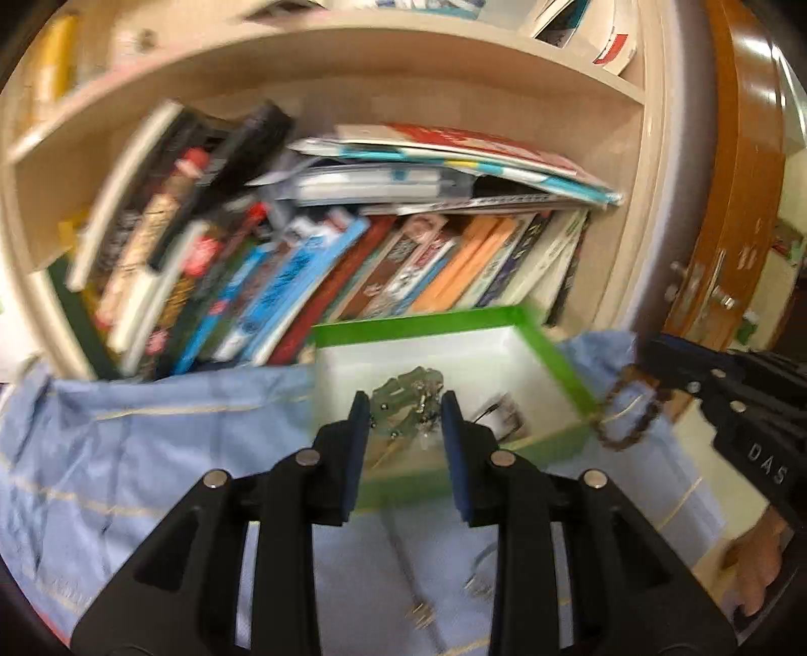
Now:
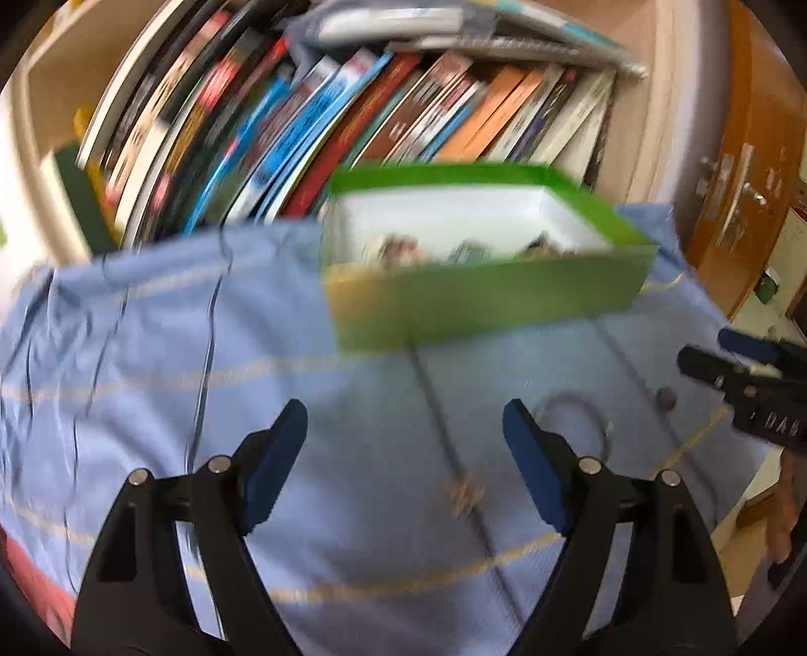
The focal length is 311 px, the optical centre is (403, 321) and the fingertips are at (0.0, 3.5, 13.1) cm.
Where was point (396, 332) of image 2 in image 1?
[373, 499]
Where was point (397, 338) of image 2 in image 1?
[372, 501]
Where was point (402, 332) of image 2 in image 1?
[377, 497]
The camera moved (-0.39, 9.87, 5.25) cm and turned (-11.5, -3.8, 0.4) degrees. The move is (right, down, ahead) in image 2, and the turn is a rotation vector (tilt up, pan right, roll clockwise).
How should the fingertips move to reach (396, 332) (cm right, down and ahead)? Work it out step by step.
In image 1: (373, 499)
Lens distortion: too large to triangulate
Depth: about 21.2 cm
Right of the camera = (x - centre x) * depth / focal length = (396 - 403) * 21.2 / 311 = -0.5 cm
Down from the camera = (y - centre y) * depth / focal length = (332 - 321) * 21.2 / 311 = 0.7 cm
Offset = (right, down, depth) - fingertips = (-0.5, 0.7, 21.2) - (0.0, 3.5, 13.1) = (-0.5, -2.8, 8.1) cm
Would the fingertips close on that exact spot? no
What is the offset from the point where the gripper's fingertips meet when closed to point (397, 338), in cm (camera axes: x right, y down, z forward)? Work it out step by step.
In image 1: (372, 501)
Lens distortion: too large to triangulate
Depth: about 21.8 cm
Right of the camera = (x - centre x) * depth / focal length = (397 - 403) * 21.8 / 311 = -0.4 cm
Down from the camera = (y - centre y) * depth / focal length = (338 - 321) * 21.8 / 311 = 1.2 cm
Offset = (right, down, depth) - fingertips = (-0.4, 1.2, 21.8) - (0.0, 3.5, 13.1) = (-0.4, -2.3, 8.7) cm
Would the fingertips close on that exact spot? no
